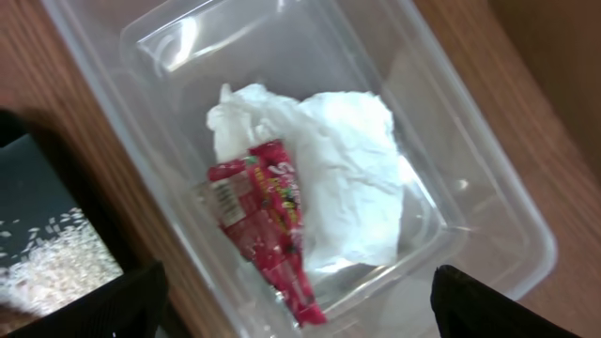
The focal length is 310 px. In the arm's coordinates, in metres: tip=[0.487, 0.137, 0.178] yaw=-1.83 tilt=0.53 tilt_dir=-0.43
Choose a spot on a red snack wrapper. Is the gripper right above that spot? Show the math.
Red snack wrapper: pixel (268, 220)
Spot straight below the gripper: (282, 228)
Gap right in the image: about -0.011 m
Gap up in the image: about 0.006 m
Image right, in the arm's axes = (cos(yaw), sin(yaw)) = (cos(-1.83), sin(-1.83)) = (-0.256, -0.967)
Image up, in the arm's axes = (-sin(yaw), cos(yaw)) = (0.967, -0.256)
Move = gap right * image right + gap up * image up = -0.011 * (-0.256, -0.967) + 0.006 * (0.967, -0.256) = (0.009, 0.009) m
Target = tip + move = (0.487, 0.137) + (0.009, 0.009) = (0.496, 0.146) m
Length of the move = sqrt(0.009^2 + 0.009^2) = 0.013 m
Lined up (within 0.02 m)? 0.013 < 0.02, so yes
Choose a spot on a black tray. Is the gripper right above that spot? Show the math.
Black tray: pixel (38, 216)
Spot straight below the gripper: (282, 228)
Gap right in the image: about -0.207 m
Gap up in the image: about 0.004 m
Image right, in the arm's axes = (cos(yaw), sin(yaw)) = (cos(-1.83), sin(-1.83)) = (-0.256, -0.967)
Image up, in the arm's axes = (-sin(yaw), cos(yaw)) = (0.967, -0.256)
Move = gap right * image right + gap up * image up = -0.207 * (-0.256, -0.967) + 0.004 * (0.967, -0.256) = (0.057, 0.199) m
Target = tip + move = (0.487, 0.137) + (0.057, 0.199) = (0.544, 0.336) m
Length of the move = sqrt(0.057^2 + 0.199^2) = 0.207 m
Lined up (within 0.02 m)? 0.207 >= 0.02, so no
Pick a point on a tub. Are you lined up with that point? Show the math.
Tub: pixel (488, 169)
Spot straight below the gripper: (282, 228)
Gap right in the image: about 0.134 m
Gap up in the image: about 0.043 m
Image right, in the arm's axes = (cos(yaw), sin(yaw)) = (cos(-1.83), sin(-1.83)) = (-0.256, -0.967)
Image up, in the arm's axes = (-sin(yaw), cos(yaw)) = (0.967, -0.256)
Move = gap right * image right + gap up * image up = 0.134 * (-0.256, -0.967) + 0.043 * (0.967, -0.256) = (0.007, -0.141) m
Target = tip + move = (0.487, 0.137) + (0.007, -0.141) = (0.494, -0.004) m
Length of the move = sqrt(0.007^2 + (-0.141)^2) = 0.141 m
Lined up (within 0.02 m)? 0.141 >= 0.02, so no
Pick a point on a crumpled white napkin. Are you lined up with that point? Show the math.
Crumpled white napkin: pixel (346, 169)
Spot straight below the gripper: (282, 228)
Gap right in the image: about 0.054 m
Gap up in the image: about 0.045 m
Image right, in the arm's axes = (cos(yaw), sin(yaw)) = (cos(-1.83), sin(-1.83)) = (-0.256, -0.967)
Image up, in the arm's axes = (-sin(yaw), cos(yaw)) = (0.967, -0.256)
Move = gap right * image right + gap up * image up = 0.054 * (-0.256, -0.967) + 0.045 * (0.967, -0.256) = (0.030, -0.064) m
Target = tip + move = (0.487, 0.137) + (0.030, -0.064) = (0.517, 0.073) m
Length of the move = sqrt(0.030^2 + (-0.064)^2) = 0.071 m
Lined up (within 0.02 m)? 0.071 >= 0.02, so no
